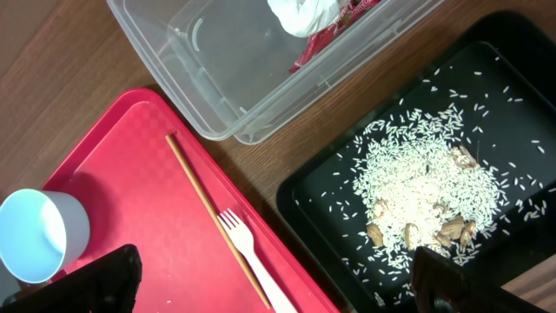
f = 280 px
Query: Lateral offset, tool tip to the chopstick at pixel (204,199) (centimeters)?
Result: 8.8 centimeters left.
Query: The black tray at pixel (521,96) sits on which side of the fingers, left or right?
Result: Right.
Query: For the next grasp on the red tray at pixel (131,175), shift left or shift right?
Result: Left.
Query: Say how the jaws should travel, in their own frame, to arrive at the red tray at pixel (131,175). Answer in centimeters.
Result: 19.5 centimeters left, 10.9 centimeters down and 25.8 centimeters forward.
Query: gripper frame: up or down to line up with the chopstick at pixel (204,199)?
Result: Down.
